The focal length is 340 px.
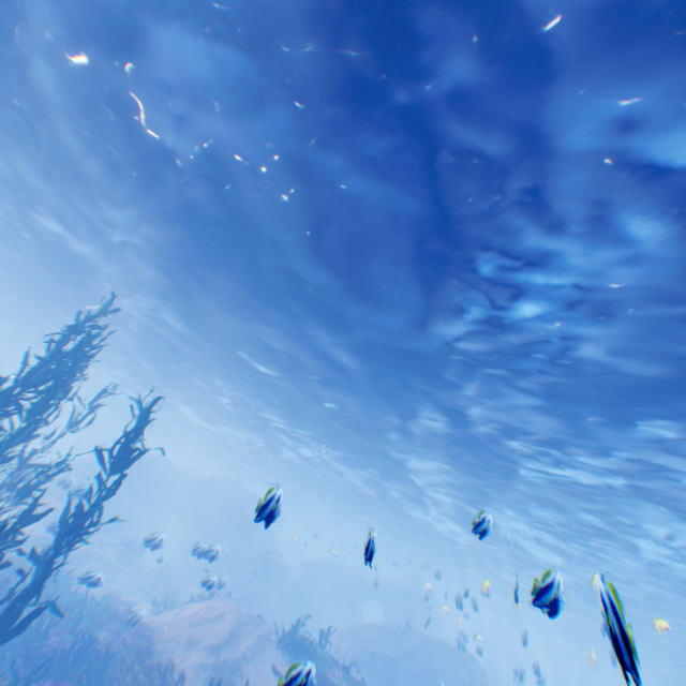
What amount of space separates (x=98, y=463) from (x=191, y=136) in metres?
34.1

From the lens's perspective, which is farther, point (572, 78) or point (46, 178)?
point (46, 178)

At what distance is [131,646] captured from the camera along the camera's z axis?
444 inches

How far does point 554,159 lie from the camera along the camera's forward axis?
619cm

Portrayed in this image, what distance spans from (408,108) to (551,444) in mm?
12412

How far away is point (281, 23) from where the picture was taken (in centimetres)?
626

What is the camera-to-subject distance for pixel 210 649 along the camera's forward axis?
11.7m

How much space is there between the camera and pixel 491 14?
5141mm

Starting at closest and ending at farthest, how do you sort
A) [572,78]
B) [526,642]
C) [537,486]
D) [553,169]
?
1. [572,78]
2. [553,169]
3. [537,486]
4. [526,642]

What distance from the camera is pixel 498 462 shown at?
15.7 meters

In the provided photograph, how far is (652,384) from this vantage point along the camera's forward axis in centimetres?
906

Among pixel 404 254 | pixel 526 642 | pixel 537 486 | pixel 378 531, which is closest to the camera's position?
pixel 404 254

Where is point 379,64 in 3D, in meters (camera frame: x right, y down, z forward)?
(0.66, -4.99, 6.15)

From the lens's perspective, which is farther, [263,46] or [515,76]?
[263,46]

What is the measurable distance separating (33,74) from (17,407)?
9.02m

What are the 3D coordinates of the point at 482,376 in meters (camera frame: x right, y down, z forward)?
(4.71, 1.14, 11.55)

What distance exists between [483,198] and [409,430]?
12.1 m

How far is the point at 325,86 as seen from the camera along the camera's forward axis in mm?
6762

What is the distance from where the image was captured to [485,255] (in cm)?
816

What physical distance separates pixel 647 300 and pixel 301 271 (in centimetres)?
889

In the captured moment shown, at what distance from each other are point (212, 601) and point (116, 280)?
15278mm

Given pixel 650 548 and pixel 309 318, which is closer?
pixel 309 318

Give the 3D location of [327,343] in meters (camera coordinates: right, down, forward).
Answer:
(-0.63, 0.02, 13.80)
